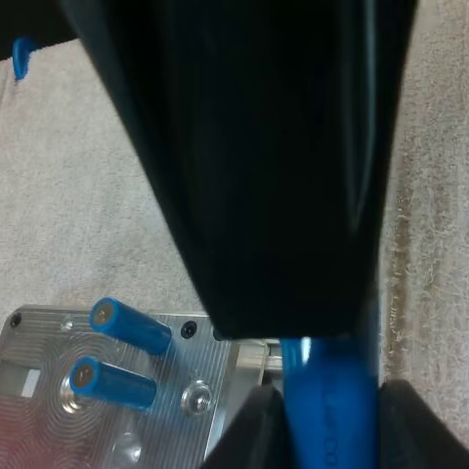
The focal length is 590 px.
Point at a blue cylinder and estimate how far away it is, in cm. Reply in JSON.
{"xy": [115, 319], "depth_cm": 29.3}
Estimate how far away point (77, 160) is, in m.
0.509
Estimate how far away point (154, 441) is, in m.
0.302
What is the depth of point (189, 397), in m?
0.304
